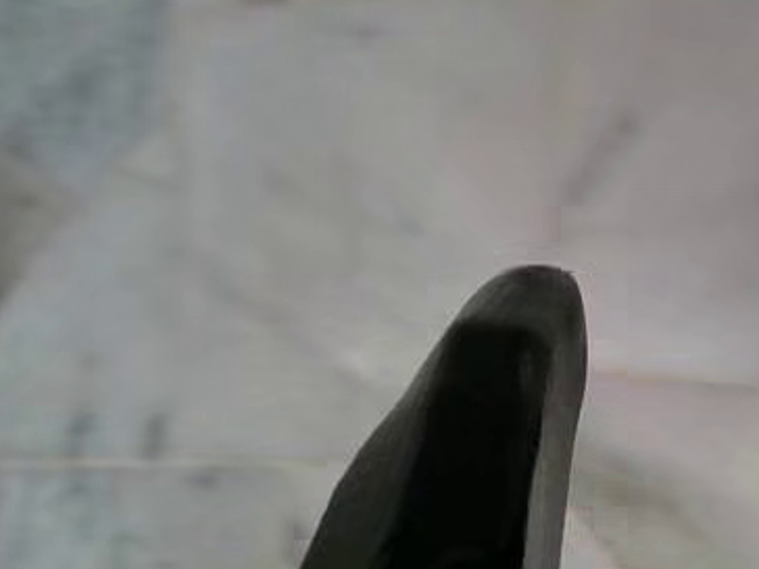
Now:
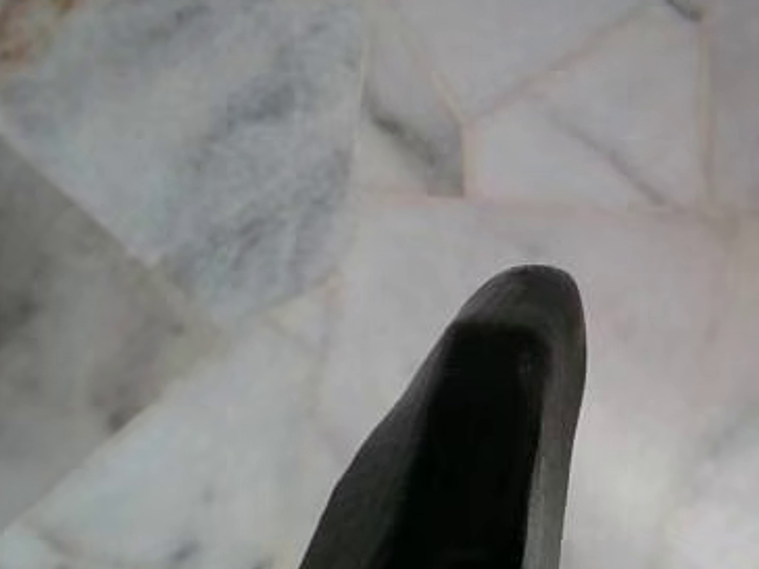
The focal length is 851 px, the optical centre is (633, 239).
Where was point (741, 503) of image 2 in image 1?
[609, 237]
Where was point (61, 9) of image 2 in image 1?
out of view
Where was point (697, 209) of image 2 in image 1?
out of view
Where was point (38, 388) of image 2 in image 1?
out of view
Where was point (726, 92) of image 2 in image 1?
out of view
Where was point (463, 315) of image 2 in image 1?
on the gripper
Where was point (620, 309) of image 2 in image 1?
[458, 75]
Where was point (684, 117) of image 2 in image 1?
out of view
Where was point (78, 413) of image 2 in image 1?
out of view
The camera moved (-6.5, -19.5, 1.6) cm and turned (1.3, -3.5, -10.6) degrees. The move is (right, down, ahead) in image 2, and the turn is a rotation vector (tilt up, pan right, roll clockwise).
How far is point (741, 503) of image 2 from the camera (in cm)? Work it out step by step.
Same point in image 1: (609, 237)
Lens distortion: small
With the camera's turn undone = (609, 237) rotated by (-1.3, 3.5, 10.6) degrees = (660, 257)
Disparity in y = 257 - 503 = -246 px
Pixels from centre = 257 - 239 = 18 px
Depth = (focal length * move down - pixels from centre * move ahead) / disparity = (851 * (-19.5) - 18 * 1.6) / (-246) = (-16594.5 - 28.8) / (-246) = -16623.3 / (-246) = 67.6 cm
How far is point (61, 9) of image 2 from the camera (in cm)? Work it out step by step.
Same point in image 1: out of view, so can't triangulate
Estimated depth ~ 79.6 cm
